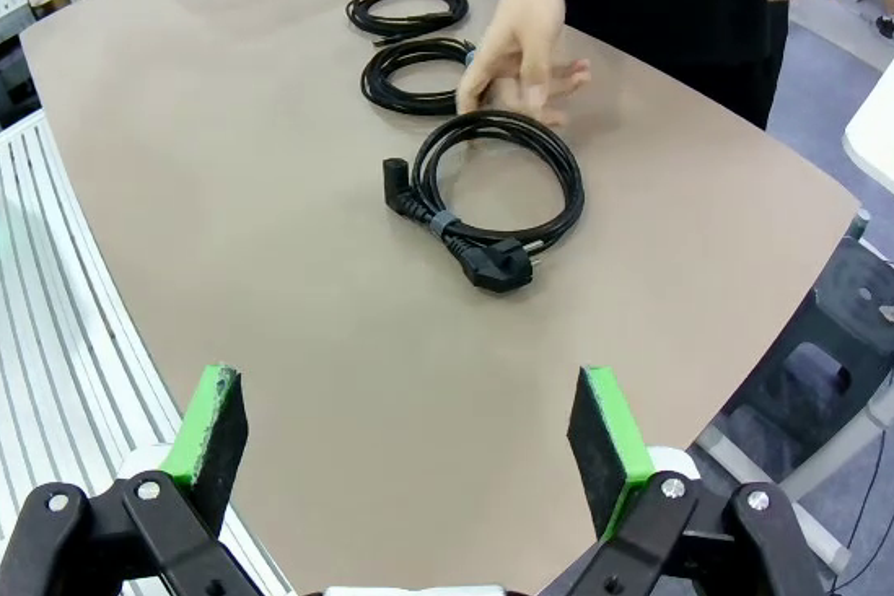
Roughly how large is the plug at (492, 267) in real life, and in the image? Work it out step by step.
True size ≈ 4.8 cm
Edges: (462, 271), (530, 263)
Size in the image = √((530 − 462)² + (271 − 263)²) = 68 px
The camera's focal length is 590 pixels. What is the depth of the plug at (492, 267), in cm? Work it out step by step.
Depth = focal length × true size ÷ size in the image = 590 × 4.8 ÷ 68 = 41.6 cm
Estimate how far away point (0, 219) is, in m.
0.781
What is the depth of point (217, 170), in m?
0.545
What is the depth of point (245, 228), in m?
0.490
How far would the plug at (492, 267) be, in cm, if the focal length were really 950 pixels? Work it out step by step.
Depth = focal length × true size ÷ size in the image = 950 × 4.8 ÷ 68 = 67.1 cm
